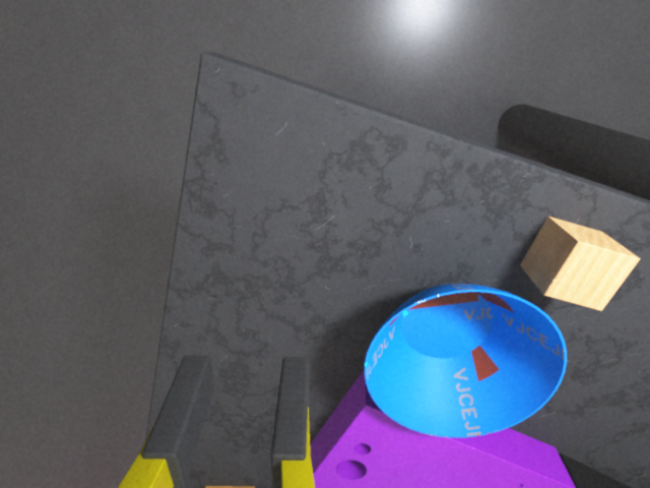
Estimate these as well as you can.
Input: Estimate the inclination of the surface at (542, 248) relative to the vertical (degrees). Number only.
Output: 0
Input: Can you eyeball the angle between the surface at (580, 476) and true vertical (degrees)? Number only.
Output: 0
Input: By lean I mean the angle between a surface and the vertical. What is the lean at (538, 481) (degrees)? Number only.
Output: 89
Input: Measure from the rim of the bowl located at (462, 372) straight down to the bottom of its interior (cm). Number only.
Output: 5.0
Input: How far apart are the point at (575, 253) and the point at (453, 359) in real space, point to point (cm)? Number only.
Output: 12.9
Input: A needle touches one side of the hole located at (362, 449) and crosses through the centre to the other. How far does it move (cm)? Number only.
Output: 1.4
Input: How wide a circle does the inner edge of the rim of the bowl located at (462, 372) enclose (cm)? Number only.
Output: 12.5
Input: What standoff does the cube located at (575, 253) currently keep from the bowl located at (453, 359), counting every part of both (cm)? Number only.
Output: 1.1
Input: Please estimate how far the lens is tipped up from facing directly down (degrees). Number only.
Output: 27
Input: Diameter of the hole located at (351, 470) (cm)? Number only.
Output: 2.7
